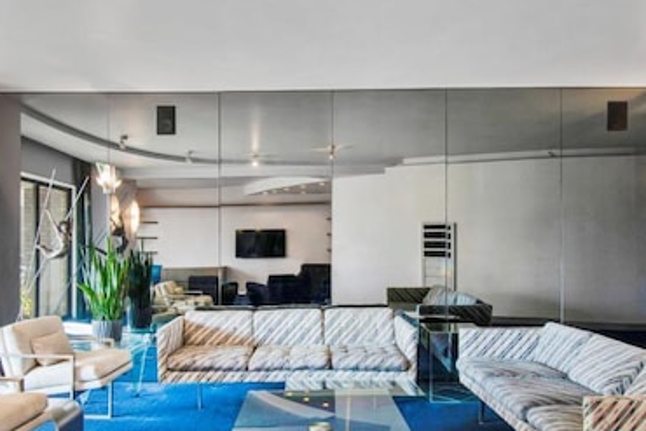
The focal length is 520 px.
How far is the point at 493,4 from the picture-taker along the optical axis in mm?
3674

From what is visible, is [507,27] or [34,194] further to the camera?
[34,194]

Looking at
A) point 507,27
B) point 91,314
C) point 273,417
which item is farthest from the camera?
point 91,314

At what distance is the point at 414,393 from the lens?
3.55m

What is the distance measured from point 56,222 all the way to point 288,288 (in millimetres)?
2575

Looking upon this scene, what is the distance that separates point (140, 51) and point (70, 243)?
227 cm

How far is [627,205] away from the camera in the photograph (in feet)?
18.2

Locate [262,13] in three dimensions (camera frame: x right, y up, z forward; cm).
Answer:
(-42, 136, 372)

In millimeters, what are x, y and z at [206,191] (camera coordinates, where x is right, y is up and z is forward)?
(-1222, 237, 5455)

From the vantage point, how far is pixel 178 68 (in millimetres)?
4731

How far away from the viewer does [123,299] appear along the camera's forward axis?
5217mm

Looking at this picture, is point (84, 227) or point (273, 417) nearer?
point (273, 417)

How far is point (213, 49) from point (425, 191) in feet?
8.17

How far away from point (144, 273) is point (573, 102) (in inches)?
185

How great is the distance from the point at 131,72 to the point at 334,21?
2.03 metres

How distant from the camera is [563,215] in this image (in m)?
5.54

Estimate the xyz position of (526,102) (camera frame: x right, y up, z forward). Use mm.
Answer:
(2013, 1100, 5487)

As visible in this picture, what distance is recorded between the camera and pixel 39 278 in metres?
5.42

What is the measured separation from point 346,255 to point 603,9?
2.95 m

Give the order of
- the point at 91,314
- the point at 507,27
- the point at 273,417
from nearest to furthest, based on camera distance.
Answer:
the point at 273,417 → the point at 507,27 → the point at 91,314

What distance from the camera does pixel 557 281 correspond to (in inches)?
216

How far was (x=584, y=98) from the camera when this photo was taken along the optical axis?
5.52 metres
